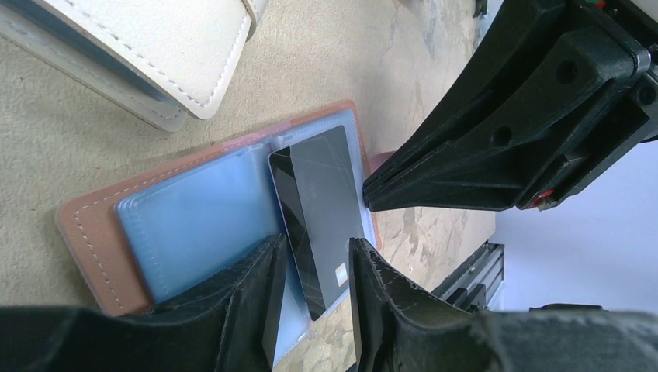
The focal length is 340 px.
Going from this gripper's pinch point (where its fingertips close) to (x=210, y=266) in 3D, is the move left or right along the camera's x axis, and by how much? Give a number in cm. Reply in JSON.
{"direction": "left", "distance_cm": 3.5}

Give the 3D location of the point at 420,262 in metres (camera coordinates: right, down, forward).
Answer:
(0.083, 0.071, 0.316)

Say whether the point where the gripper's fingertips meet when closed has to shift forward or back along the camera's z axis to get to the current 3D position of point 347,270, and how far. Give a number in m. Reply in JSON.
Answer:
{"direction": "forward", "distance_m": 0.031}

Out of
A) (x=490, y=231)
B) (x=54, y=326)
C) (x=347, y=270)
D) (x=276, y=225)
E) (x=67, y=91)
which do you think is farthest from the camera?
(x=490, y=231)

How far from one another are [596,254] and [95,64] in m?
0.725

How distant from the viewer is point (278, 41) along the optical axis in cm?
15.7

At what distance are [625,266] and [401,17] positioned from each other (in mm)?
579

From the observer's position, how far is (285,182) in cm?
14.5

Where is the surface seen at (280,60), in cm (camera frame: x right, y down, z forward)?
(-2.5, -6.0, 15.8)

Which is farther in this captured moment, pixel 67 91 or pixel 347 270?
pixel 347 270

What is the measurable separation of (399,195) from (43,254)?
146 millimetres

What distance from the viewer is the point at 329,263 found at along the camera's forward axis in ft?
0.550

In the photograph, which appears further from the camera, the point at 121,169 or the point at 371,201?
the point at 371,201

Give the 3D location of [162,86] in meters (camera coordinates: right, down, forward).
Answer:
(-0.043, -0.025, 0.084)

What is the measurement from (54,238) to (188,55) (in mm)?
62

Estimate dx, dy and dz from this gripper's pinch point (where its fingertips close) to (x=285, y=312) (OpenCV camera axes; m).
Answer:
(-0.014, 0.032, 0.002)

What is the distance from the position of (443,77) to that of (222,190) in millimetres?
302

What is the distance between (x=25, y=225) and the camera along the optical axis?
85 millimetres

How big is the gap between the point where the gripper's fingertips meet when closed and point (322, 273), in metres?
0.024

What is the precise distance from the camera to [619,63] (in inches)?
4.12

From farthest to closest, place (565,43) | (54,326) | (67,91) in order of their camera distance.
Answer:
1. (565,43)
2. (67,91)
3. (54,326)

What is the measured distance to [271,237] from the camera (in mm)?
139

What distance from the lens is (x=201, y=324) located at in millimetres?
62

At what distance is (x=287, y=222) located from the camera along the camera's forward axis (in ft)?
0.484

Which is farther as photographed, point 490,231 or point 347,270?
point 490,231

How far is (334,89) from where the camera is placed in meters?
0.194

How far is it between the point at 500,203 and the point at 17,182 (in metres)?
0.199
